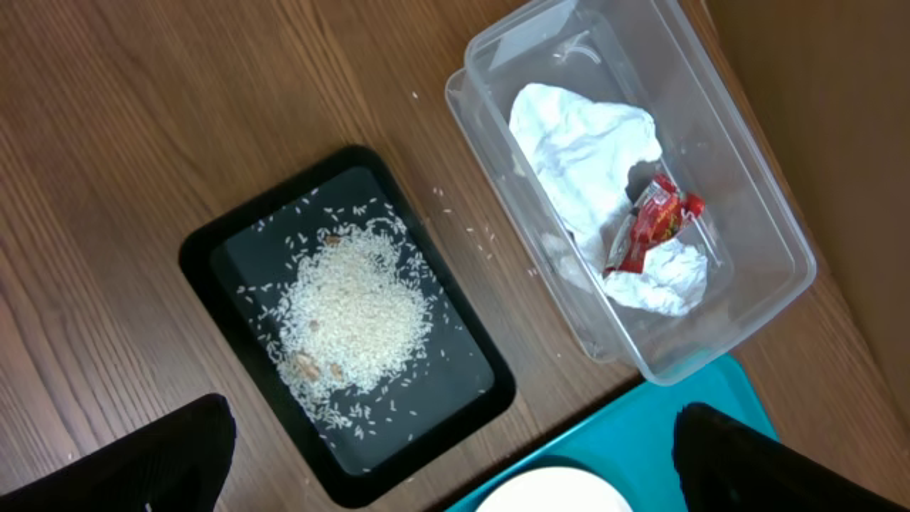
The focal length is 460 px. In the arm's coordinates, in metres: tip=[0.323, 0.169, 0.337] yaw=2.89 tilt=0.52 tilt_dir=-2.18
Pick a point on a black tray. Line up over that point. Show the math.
Black tray: at (457, 393)
Spot straight below the gripper: (385, 305)
Gap right in the picture ≈ 0.069 m
Gap up in the picture ≈ -0.083 m
Picture right, in the arm's axes = (cos(yaw), sin(yaw)) = (cos(2.89), sin(2.89)) = (-0.969, 0.249)
Picture up, in the arm's axes = (-sin(yaw), cos(yaw)) = (-0.249, -0.969)
Move = gap right × picture right + gap up × picture up = 0.069 × (-0.969, 0.249) + (-0.083) × (-0.249, -0.969) = (-0.046, 0.098) m
Target = tip + move = (0.323, 0.169) + (-0.046, 0.098) = (0.277, 0.267) m
Length of the move = √((-0.046)² + 0.098²) = 0.108 m
Already lined up (within 0.02 m)? 0.108 ≥ 0.02, so no
